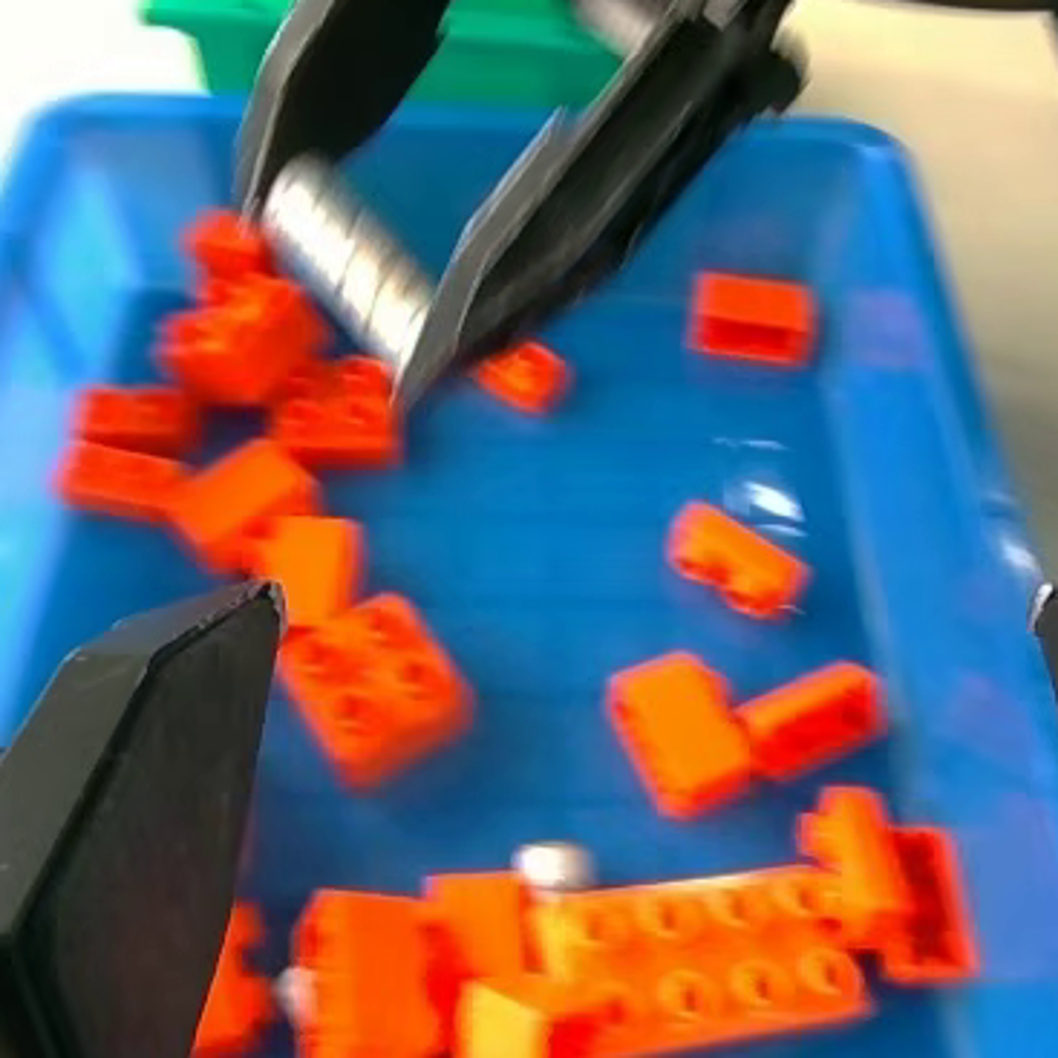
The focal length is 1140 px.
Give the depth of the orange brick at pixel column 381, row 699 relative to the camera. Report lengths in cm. 22.7 cm
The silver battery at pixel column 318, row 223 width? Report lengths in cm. 1.6 cm
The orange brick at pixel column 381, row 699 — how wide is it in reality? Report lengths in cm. 3.0 cm
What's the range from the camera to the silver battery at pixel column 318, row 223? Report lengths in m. 0.192 m
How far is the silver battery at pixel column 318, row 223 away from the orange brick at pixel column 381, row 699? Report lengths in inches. 3.6 in
